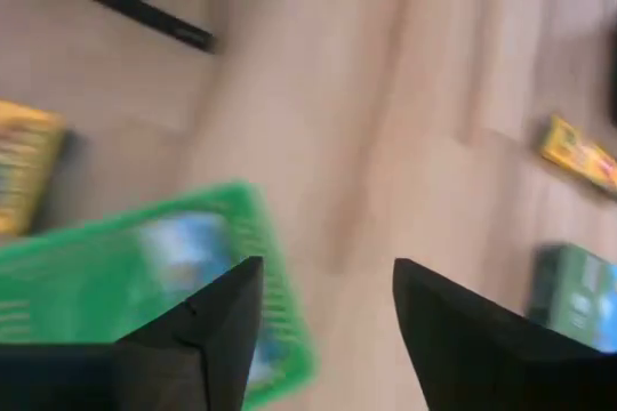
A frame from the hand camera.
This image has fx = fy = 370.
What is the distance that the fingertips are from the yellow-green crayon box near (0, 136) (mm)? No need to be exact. 211 mm
